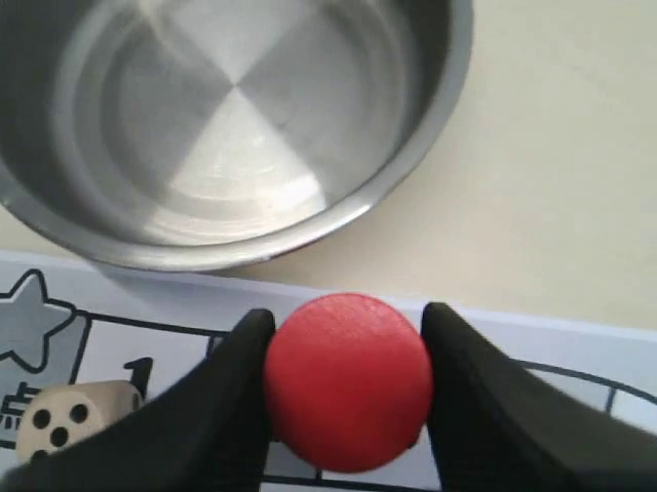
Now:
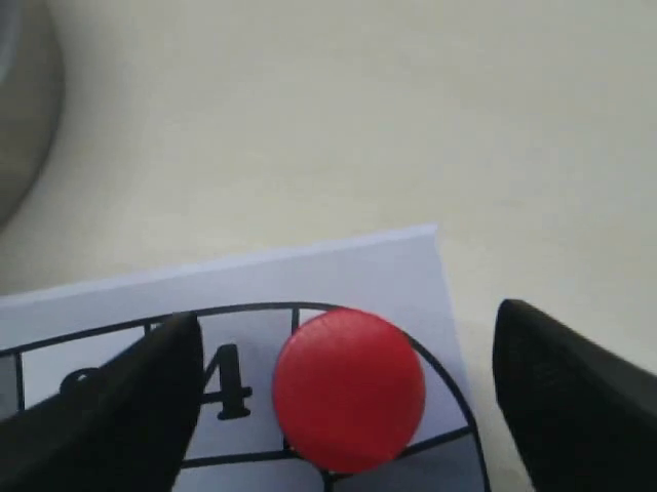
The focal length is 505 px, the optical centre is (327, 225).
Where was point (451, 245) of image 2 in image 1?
out of view
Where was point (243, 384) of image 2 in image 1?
hidden
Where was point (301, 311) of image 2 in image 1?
[618, 392]
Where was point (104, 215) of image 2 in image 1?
[434, 243]
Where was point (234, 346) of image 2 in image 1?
hidden
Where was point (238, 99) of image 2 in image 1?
[580, 170]
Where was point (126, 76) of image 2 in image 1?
[474, 118]
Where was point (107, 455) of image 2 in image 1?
on the gripper
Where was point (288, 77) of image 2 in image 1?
[633, 163]
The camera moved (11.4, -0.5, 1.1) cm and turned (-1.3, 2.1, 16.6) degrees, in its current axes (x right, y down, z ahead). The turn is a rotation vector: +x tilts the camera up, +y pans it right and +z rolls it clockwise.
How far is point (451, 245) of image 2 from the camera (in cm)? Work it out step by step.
Match in image 1: out of view, so can't triangulate
Depth ≈ 17.1 cm
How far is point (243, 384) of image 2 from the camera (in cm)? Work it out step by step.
Match in image 1: hidden, so can't triangulate
Depth ≈ 16.5 cm
